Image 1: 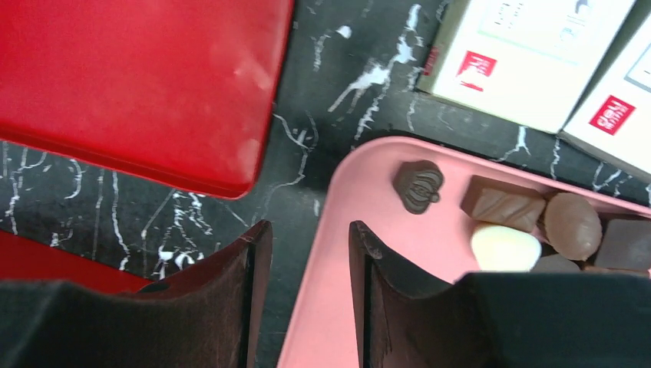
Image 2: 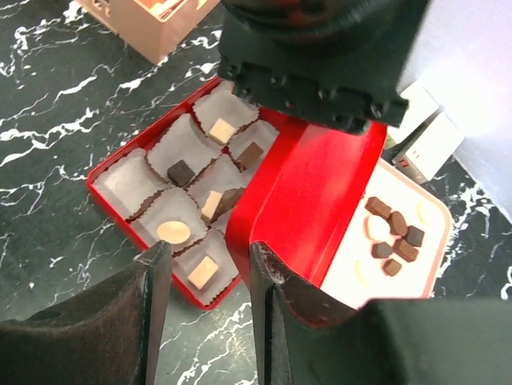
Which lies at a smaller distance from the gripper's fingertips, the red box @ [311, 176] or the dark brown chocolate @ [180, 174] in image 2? the red box
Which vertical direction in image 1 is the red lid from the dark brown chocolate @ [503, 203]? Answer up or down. up
